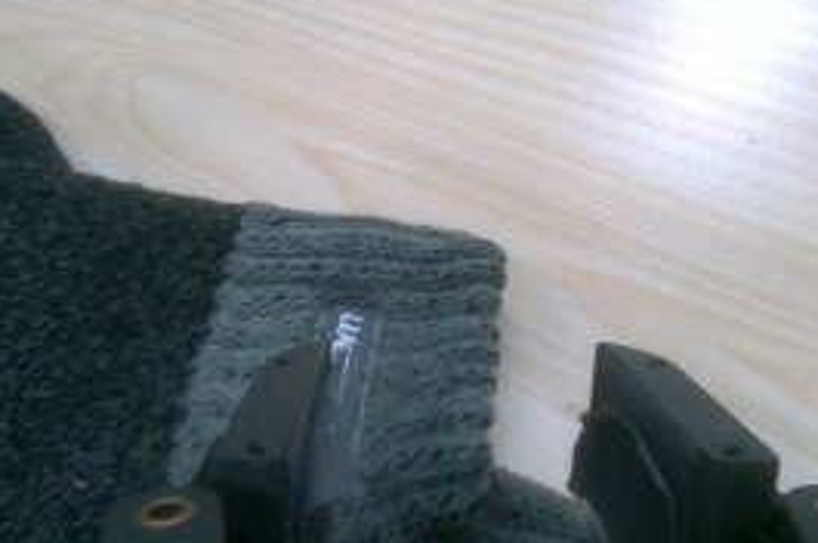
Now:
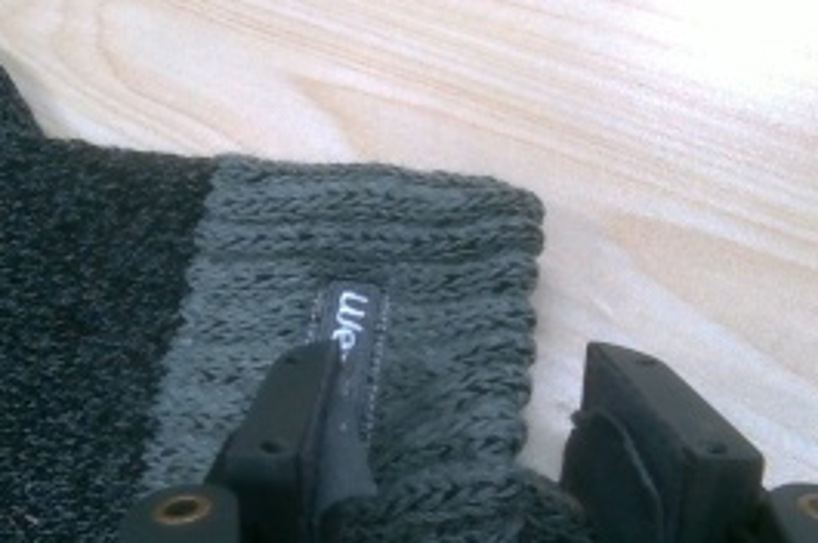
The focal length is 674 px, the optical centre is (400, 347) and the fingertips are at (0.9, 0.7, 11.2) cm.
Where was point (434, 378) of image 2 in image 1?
[419, 373]
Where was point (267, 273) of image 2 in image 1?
[282, 294]
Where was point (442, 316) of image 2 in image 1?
[425, 328]
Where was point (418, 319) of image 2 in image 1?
[405, 331]
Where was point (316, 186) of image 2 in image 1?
[325, 230]
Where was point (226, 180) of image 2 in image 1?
[253, 222]
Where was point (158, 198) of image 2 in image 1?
[197, 233]
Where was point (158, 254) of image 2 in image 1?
[194, 277]
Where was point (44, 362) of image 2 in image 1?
[95, 357]
